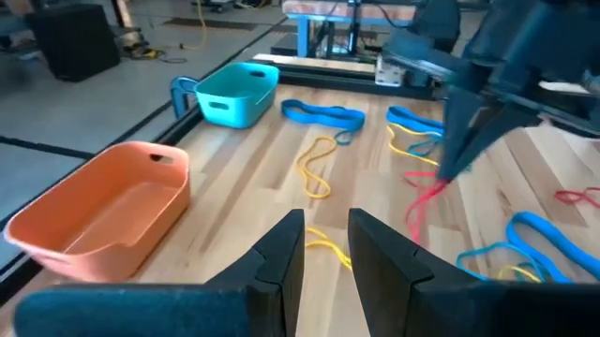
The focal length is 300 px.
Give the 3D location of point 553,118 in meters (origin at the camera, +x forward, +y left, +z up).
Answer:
(0.228, -0.191, 0.040)

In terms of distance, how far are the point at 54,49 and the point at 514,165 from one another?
3495mm

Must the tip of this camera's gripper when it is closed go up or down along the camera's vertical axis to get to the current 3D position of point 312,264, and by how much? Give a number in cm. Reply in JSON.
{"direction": "down", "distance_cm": 7.2}

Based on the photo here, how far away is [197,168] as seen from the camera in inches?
16.38

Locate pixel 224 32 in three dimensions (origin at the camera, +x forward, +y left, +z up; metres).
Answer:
(4.234, 1.085, 1.946)

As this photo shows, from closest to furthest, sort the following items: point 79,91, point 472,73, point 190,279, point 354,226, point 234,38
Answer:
point 354,226
point 472,73
point 190,279
point 79,91
point 234,38

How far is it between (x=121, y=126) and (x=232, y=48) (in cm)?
193.7

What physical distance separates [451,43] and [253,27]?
4451 millimetres

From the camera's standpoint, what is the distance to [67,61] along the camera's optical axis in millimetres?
2698

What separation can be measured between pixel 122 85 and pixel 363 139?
297.7 cm

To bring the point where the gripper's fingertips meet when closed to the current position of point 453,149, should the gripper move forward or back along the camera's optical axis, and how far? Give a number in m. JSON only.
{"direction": "forward", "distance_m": 0.134}

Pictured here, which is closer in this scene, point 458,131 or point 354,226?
point 354,226

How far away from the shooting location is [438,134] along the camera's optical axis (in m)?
0.479

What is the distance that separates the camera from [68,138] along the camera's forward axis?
2.062m

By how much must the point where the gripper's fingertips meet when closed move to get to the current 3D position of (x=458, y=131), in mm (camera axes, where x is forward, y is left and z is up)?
(130, -114, 50)

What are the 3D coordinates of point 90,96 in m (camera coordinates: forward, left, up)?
(2.570, 1.808, 0.635)

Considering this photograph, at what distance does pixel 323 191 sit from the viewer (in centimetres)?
38.1

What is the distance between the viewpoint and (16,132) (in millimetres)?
2108

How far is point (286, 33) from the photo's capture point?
4106 millimetres

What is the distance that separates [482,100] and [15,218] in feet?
1.287

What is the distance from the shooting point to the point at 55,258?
0.239 meters

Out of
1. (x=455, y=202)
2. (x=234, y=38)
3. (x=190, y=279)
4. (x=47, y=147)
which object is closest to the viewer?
(x=190, y=279)

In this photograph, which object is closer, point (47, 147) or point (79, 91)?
point (47, 147)

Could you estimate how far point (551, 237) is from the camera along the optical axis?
1.032ft

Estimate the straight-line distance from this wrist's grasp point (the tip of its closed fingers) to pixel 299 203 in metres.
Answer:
0.255

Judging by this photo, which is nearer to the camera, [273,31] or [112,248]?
[112,248]

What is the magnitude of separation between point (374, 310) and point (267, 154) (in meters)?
0.374
